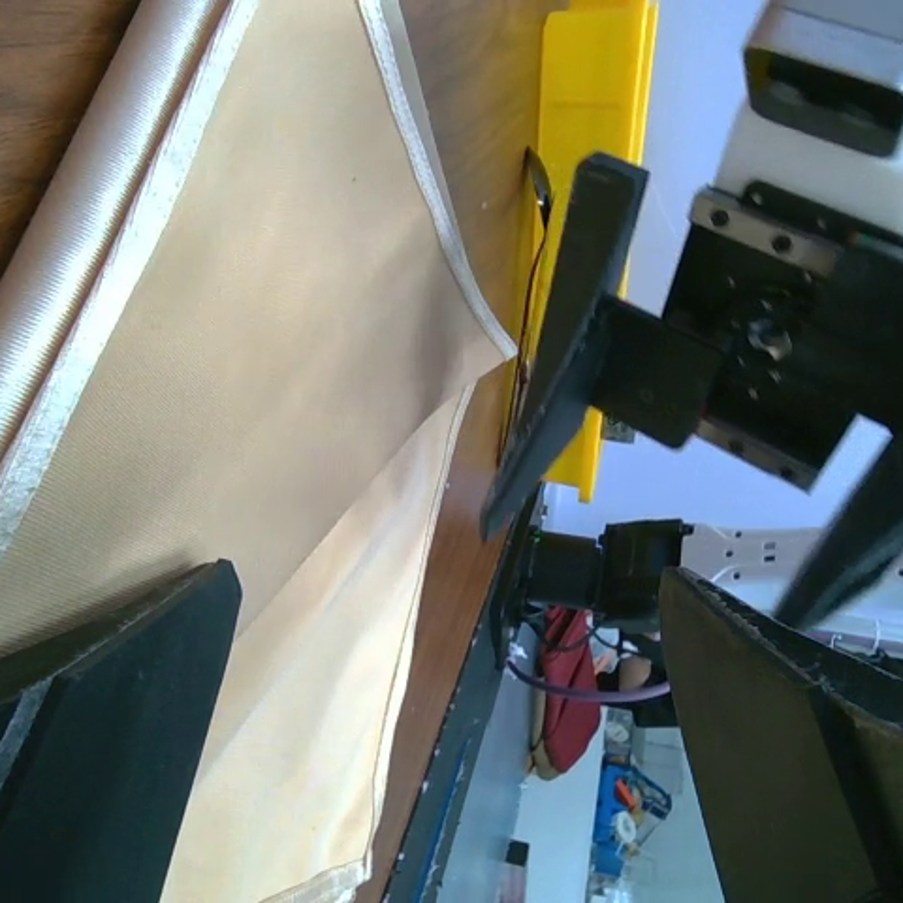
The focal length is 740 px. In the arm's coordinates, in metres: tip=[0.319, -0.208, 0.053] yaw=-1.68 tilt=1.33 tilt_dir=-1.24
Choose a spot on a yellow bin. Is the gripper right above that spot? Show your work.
Yellow bin: pixel (595, 83)
Where the gripper would land: (227, 543)
Offset right in the image ≈ 0.405 m
Offset up in the image ≈ 0.112 m
Image right, in the arm's axes = (cos(yaw), sin(yaw)) = (cos(-1.68), sin(-1.68)) = (-0.109, -0.994)
Image up, in the arm's axes = (-sin(yaw), cos(yaw)) = (0.994, -0.109)
Move = offset right × image right + offset up × image up = 0.405 × (-0.109, -0.994) + 0.112 × (0.994, -0.109) = (0.067, -0.415) m
Goal = tip + move = (0.319, -0.208) + (0.067, -0.415) = (0.386, -0.623) m
Distance to move = √(0.067² + (-0.415)²) = 0.420 m
Lined up (within 0.02 m)? 0.420 ≥ 0.02, so no
